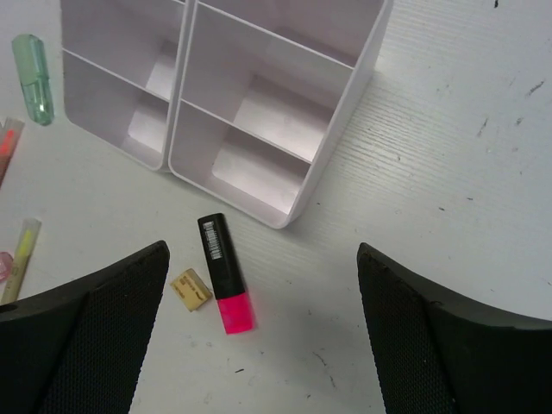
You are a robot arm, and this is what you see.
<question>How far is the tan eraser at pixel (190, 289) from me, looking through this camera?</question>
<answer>Approximately 305 mm.</answer>
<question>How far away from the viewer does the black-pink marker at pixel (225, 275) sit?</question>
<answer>290 mm, roughly.</answer>
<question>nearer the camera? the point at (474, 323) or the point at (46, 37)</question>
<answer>the point at (474, 323)</answer>
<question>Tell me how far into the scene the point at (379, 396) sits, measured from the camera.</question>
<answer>The depth is 282 mm.</answer>
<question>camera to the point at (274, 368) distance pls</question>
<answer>It's about 301 mm away.</answer>
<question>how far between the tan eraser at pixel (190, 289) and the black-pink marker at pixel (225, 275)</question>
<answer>approx 40 mm</answer>
